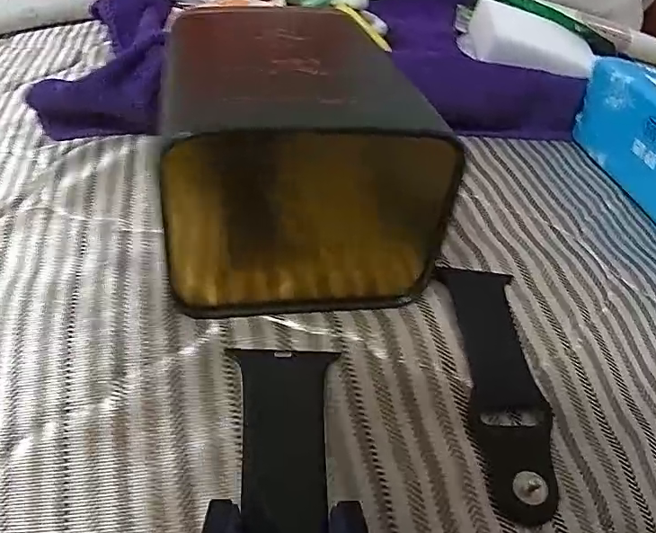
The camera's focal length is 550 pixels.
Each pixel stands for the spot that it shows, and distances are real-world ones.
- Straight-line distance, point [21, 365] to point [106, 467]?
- 4.5 centimetres
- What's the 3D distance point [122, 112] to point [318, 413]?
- 16.6 centimetres
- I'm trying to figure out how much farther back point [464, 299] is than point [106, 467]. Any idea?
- 5.9 centimetres
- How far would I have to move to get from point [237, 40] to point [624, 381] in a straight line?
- 17.3 centimetres
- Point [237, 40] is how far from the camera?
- 17.3 centimetres
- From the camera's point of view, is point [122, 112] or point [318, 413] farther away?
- point [122, 112]
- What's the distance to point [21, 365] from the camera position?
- 14.2 centimetres
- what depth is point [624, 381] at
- 16.8 centimetres
